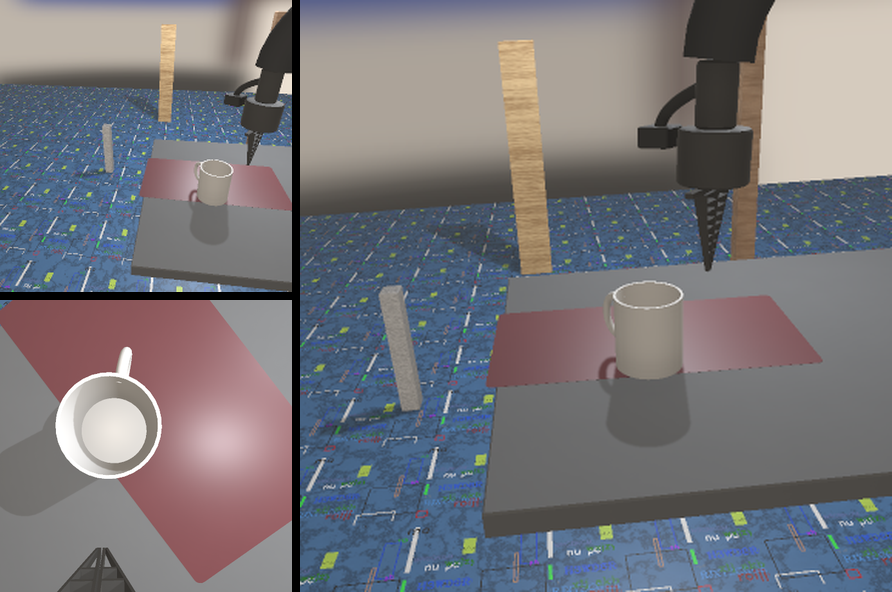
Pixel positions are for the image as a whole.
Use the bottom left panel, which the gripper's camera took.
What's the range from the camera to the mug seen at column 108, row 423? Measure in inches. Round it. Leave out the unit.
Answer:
10
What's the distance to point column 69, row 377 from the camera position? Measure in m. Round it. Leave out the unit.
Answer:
0.26
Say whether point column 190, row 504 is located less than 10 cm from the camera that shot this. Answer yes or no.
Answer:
no
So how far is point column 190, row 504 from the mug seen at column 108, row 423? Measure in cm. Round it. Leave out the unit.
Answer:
14
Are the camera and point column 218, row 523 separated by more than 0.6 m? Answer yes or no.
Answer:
no
